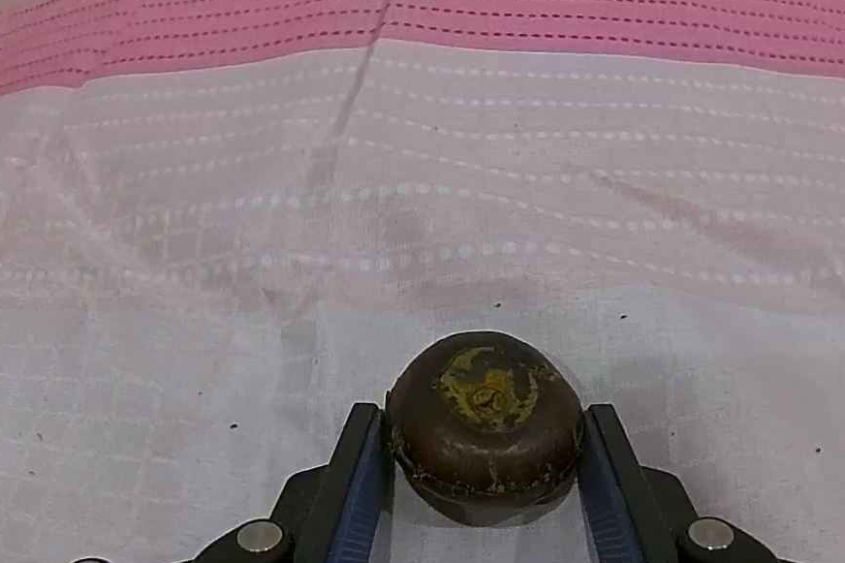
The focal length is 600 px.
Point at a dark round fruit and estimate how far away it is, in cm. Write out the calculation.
Position in the image: (485, 424)
Opposite edges: (431, 345), (536, 503)
Size in the image = √((536 − 431)² + (503 − 345)²) = 190 px
True size ≈ 3.6 cm
Distance from the camera = focal length × true size ÷ size in the image = 600 × 3.6 ÷ 190 = 11.4 cm
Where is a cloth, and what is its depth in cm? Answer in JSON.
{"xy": [808, 210], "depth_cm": 16.6}
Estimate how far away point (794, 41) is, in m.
0.24
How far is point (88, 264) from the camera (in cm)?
15.6
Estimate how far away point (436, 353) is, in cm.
11.6
